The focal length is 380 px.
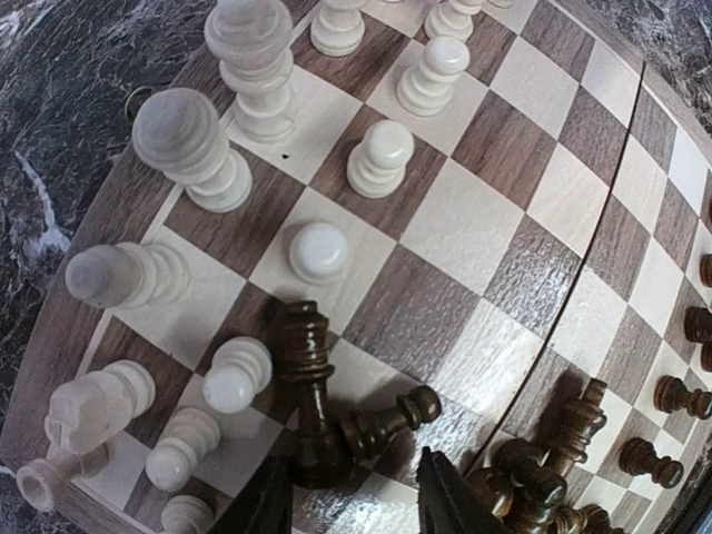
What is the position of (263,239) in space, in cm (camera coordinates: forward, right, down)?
(10.2, -2.3, -0.8)

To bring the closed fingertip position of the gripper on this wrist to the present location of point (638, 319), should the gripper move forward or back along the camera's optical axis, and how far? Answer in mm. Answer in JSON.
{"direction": "forward", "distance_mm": 23}

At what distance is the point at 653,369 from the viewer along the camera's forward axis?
0.12m

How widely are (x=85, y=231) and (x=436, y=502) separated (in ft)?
0.39

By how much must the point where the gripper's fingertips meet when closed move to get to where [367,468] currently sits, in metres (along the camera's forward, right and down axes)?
(0.011, 0.004, 0.006)

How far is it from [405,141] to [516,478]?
0.10m

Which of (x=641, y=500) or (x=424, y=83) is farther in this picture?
(x=641, y=500)

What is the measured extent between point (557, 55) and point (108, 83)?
0.577 ft

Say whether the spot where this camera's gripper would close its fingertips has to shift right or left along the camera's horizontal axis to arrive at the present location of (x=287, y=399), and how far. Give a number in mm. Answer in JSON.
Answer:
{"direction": "left", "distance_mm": 19}

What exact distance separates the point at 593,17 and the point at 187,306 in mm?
194

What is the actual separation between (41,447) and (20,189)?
10.2cm

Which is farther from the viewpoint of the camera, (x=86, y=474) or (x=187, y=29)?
(x=187, y=29)

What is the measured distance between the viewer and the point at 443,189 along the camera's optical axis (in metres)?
0.11

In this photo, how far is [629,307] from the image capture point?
0.11 meters

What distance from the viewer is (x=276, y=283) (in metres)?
0.10

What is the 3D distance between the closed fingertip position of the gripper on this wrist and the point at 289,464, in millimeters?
18

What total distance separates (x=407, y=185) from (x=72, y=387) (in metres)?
0.10

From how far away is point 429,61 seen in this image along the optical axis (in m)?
0.08

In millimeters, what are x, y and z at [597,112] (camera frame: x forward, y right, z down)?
(114, 95, -59)

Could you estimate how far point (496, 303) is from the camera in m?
0.11

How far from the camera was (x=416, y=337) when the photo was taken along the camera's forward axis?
0.346 ft

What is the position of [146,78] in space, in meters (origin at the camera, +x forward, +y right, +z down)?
(0.122, -0.078, -0.074)

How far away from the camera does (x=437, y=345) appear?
0.11 metres

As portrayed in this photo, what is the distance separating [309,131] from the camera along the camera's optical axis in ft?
0.34

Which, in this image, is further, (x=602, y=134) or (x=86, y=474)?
(x=602, y=134)
